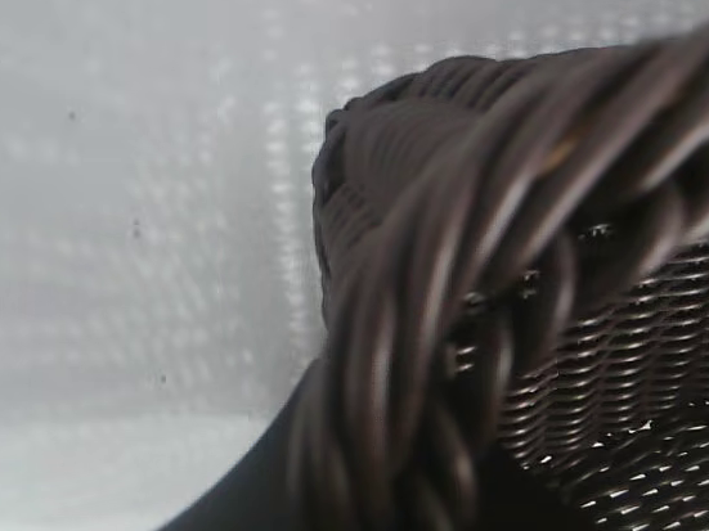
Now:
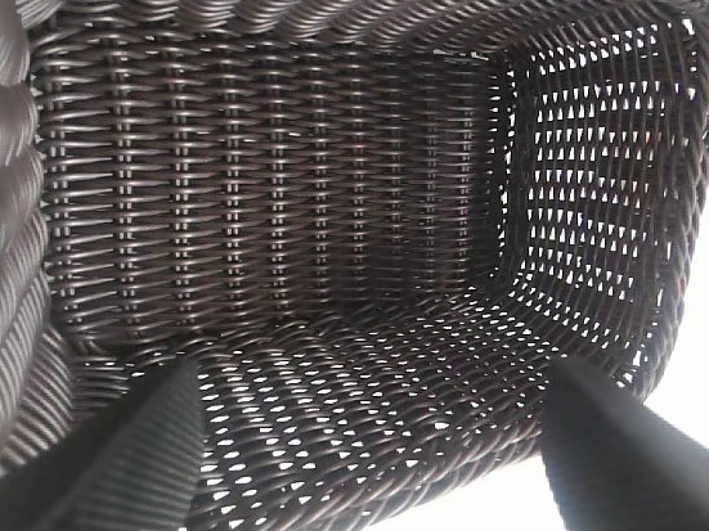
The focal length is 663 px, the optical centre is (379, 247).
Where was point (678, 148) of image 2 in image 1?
out of view
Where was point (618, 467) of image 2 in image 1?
on the gripper
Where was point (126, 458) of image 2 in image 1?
on the gripper
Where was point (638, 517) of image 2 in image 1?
on the gripper
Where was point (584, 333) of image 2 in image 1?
out of view
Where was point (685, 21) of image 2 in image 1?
out of view
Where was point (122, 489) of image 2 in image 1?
on the gripper
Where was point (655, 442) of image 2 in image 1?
on the gripper
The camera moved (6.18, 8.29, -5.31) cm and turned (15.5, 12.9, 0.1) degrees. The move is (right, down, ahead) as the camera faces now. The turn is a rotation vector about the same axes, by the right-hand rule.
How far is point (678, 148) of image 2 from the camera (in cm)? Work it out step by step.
Match in image 1: out of view, so can't triangulate
Depth by eye ≈ 28.5 cm
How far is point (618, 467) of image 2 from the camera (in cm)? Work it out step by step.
Match in image 1: it moves with the camera, so can't triangulate
Depth by eye ≈ 10.0 cm
